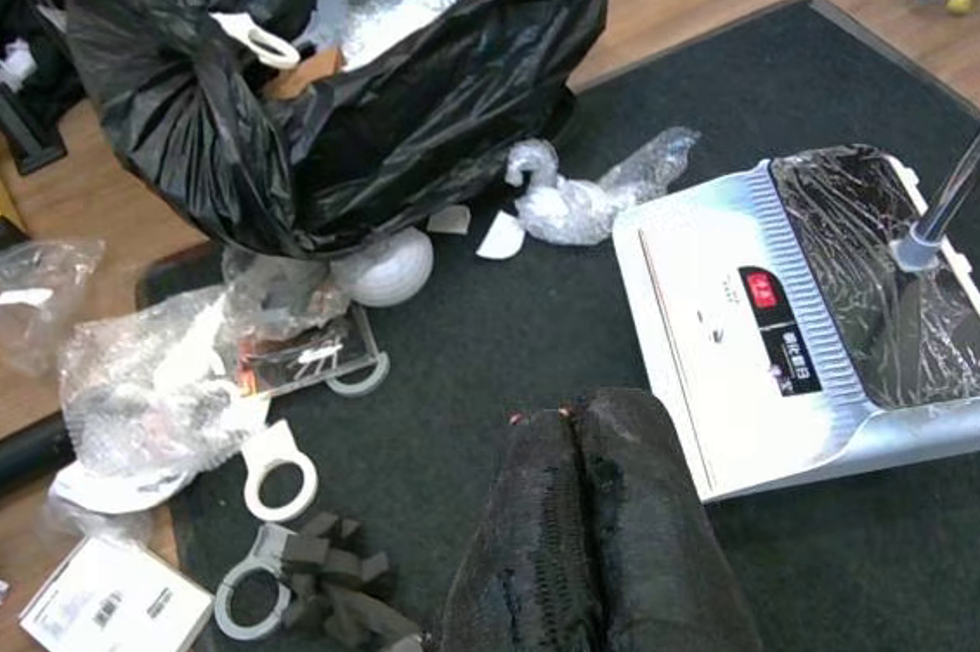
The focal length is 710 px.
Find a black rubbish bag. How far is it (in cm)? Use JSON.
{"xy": [316, 174], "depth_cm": 63.3}
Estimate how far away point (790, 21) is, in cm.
90.4
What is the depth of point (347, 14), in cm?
75.7
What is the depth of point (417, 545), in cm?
58.5
